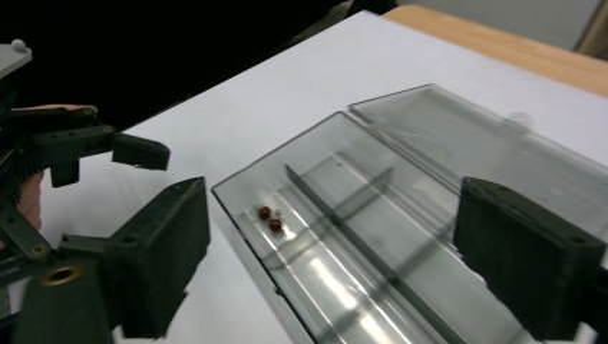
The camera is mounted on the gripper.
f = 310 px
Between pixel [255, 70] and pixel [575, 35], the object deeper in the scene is pixel [575, 35].
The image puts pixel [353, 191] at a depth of 25.4 centimeters.
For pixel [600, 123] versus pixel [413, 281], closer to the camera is pixel [413, 281].
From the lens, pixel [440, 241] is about 21.5 centimeters away.
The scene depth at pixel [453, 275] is 20.1 centimeters.
